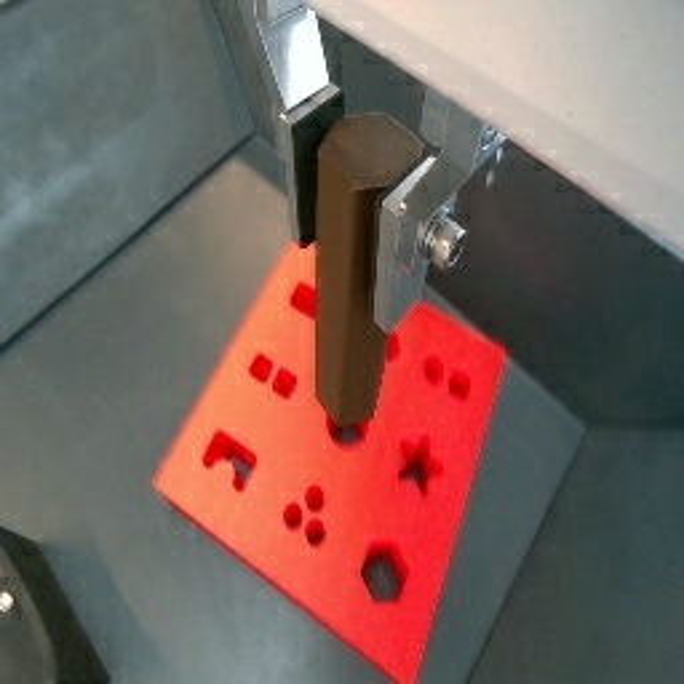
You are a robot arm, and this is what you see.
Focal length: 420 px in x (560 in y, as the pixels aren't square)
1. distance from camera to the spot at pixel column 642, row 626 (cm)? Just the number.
28.0
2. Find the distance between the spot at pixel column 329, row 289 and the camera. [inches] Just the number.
5.9
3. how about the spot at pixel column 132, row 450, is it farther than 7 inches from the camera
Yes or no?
yes
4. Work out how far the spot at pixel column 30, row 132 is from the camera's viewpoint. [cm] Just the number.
44.6
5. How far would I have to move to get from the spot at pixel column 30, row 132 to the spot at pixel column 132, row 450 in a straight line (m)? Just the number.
0.285
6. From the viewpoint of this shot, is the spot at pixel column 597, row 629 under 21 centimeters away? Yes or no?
no
